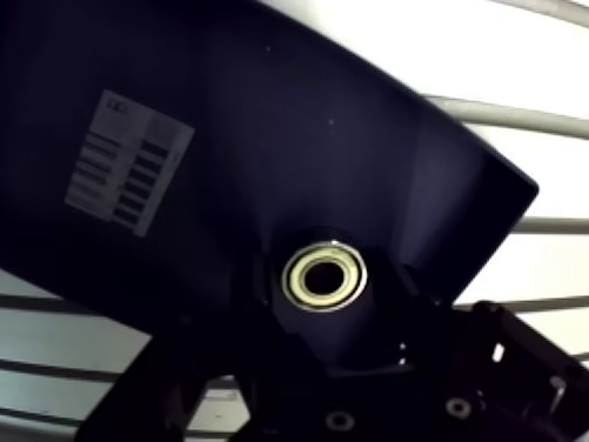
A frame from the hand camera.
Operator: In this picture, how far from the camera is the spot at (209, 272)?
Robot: 183 millimetres
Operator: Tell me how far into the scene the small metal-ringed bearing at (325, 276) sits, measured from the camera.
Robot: 183 millimetres
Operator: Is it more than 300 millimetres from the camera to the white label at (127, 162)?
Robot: No
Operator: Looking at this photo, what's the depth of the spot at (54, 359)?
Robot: 211 millimetres
